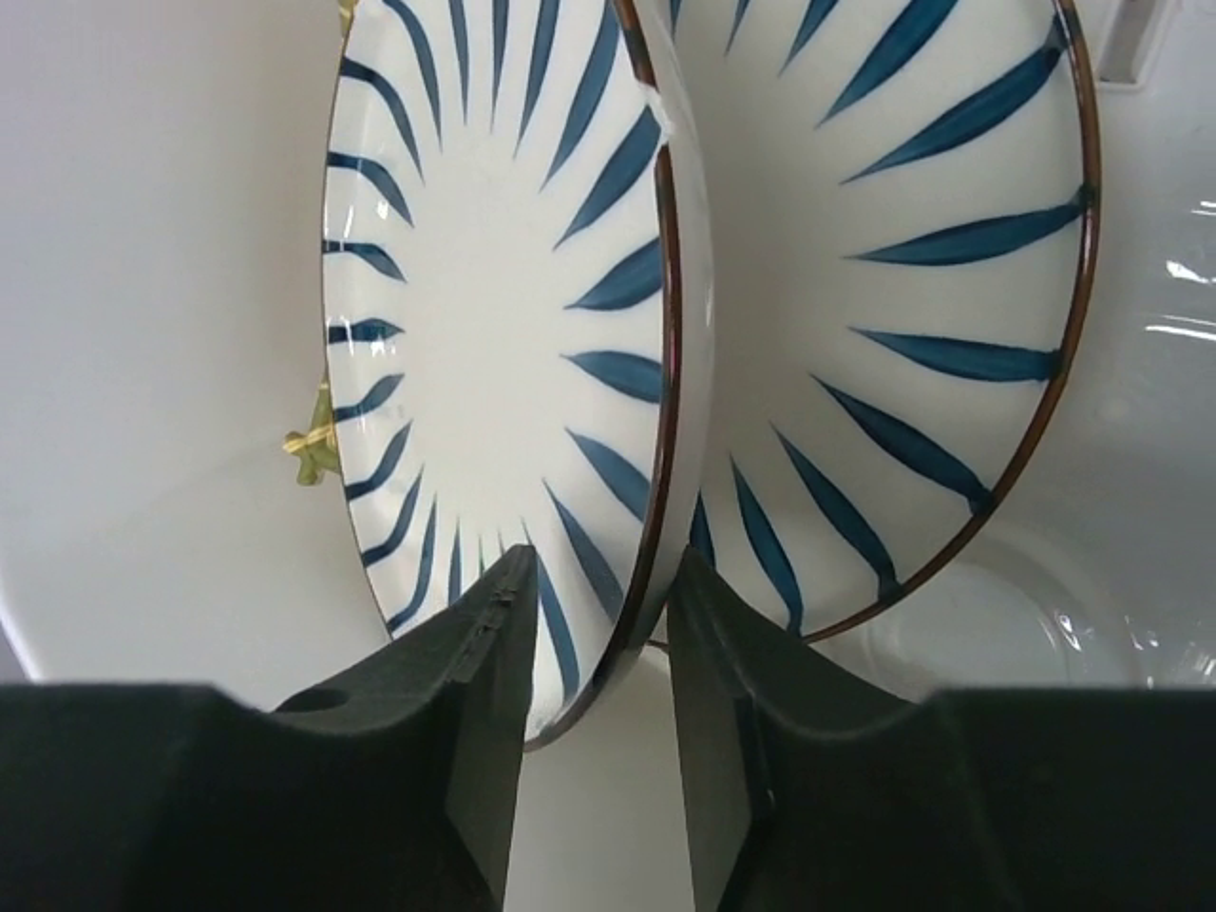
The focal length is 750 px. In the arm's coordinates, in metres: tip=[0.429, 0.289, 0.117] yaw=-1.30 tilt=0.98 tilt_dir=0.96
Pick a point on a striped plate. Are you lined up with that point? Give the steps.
Striped plate: pixel (494, 342)
Spot straight below the gripper: (612, 557)
Gap right in the image ≈ -0.046 m
Gap up in the image ≈ 0.042 m
Image right, in the arm's axes = (cos(yaw), sin(yaw)) = (cos(-1.30), sin(-1.30)) = (0.267, -0.964)
Image up, in the arm's axes = (-sin(yaw), cos(yaw)) = (0.964, 0.267)
Move = gap right × image right + gap up × image up = -0.046 × (0.267, -0.964) + 0.042 × (0.964, 0.267) = (0.028, 0.056) m
Target = tip + move = (0.429, 0.289) + (0.028, 0.056) = (0.457, 0.345) m
Length of the move = √(0.028² + 0.056²) = 0.063 m
Lined up (within 0.02 m)? 0.063 ≥ 0.02, so no
